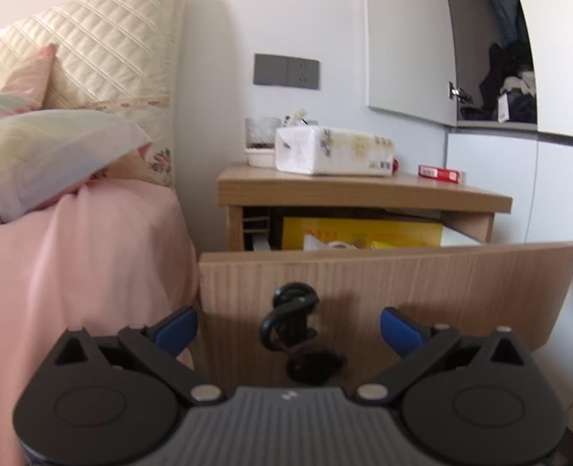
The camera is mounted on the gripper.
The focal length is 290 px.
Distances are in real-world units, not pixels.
**What's the distance between the spot at pixel (325,110) and the spot at pixel (522,247)? A rough figure will do.**
64 cm

**From this vantage point, how far off is the spot at pixel (480,229)? A rough figure will do.**
36 cm

**Work out which of the spot at pixel (177,40) and the spot at pixel (325,110) is closer to the camera.**
the spot at pixel (177,40)

**How far does the spot at pixel (522,247) lie from the point of view of this shot? A rough figure will do.**
16 cm

**Can you tell me which is farther away, the spot at pixel (97,44) or the spot at pixel (461,252)?**
the spot at pixel (97,44)

**Estimate depth: the spot at pixel (475,64). A rough figure will do.**
73 cm

**If you measured straight from the spot at pixel (480,229) to the spot at pixel (177,40) with a ruler, what would you get? A rough figure will do.**
70 cm

**How far is the spot at pixel (97,44) from the spot at pixel (475,64)? A rough figure will do.**
117 cm

